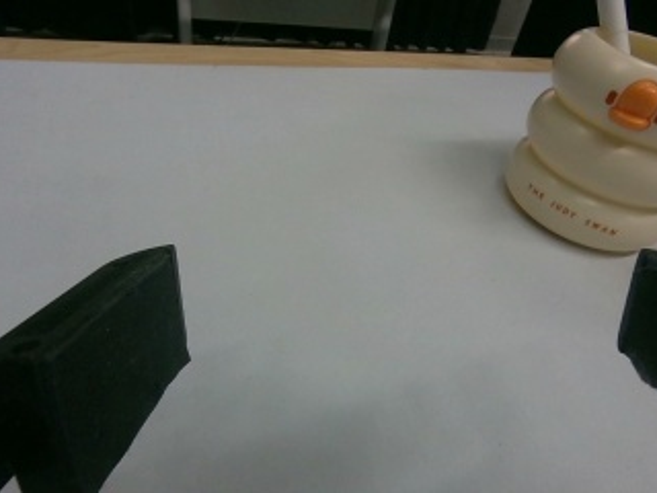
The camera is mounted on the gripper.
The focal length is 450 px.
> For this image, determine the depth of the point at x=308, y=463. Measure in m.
0.142 m
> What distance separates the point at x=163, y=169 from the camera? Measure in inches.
9.6 in
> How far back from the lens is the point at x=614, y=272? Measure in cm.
23.8 cm
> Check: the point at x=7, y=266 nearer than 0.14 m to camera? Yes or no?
no
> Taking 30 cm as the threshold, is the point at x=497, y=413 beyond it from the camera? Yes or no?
no
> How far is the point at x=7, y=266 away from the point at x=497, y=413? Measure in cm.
19.9 cm
